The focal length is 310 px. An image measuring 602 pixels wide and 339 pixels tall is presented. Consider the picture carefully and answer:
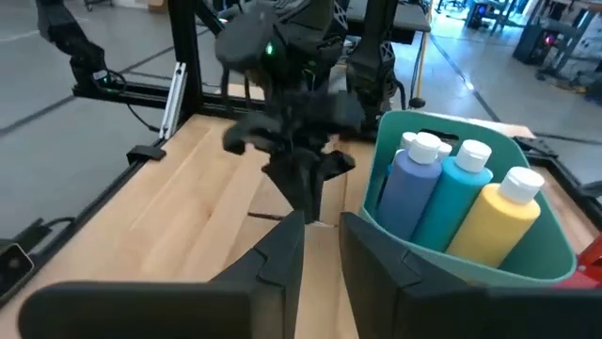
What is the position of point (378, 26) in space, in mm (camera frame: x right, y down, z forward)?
(131, -235, 494)

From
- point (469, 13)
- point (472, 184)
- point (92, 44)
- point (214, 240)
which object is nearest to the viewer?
point (472, 184)

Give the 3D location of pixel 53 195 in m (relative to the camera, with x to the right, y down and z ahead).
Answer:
(-1.248, 0.121, 1.539)

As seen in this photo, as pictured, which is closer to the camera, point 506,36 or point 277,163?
point 277,163

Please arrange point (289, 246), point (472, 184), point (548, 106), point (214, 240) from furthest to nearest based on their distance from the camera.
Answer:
point (548, 106) → point (214, 240) → point (472, 184) → point (289, 246)

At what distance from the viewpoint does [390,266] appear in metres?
0.07

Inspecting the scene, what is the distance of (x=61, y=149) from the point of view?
1.85m

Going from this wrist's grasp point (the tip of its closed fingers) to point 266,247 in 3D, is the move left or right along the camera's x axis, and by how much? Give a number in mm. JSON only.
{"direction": "left", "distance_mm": 18}

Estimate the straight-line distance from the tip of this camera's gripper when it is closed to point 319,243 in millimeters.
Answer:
301

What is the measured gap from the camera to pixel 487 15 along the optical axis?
487.4 centimetres

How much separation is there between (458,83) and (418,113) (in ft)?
11.28

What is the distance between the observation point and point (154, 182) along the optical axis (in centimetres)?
46.9

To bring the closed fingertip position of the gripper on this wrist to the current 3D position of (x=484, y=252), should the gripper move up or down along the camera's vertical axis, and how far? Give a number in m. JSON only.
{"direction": "down", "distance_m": 0.062}

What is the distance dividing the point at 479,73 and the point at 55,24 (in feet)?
13.78

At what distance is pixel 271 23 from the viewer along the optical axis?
31.6cm

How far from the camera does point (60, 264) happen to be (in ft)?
1.13

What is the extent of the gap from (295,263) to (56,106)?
2877mm

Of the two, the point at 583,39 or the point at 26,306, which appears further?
the point at 583,39

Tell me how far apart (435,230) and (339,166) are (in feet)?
0.44

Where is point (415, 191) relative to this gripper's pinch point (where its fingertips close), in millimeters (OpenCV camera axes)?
(112, 2, 209)

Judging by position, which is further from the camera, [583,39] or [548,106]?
[583,39]

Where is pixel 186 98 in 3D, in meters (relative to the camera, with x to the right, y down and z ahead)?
(-0.227, -0.149, 0.620)

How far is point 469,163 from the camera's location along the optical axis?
0.995ft

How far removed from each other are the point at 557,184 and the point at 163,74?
119.57 inches

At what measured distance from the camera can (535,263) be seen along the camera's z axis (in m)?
0.28

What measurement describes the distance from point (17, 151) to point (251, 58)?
221.8cm

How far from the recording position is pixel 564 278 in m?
0.24
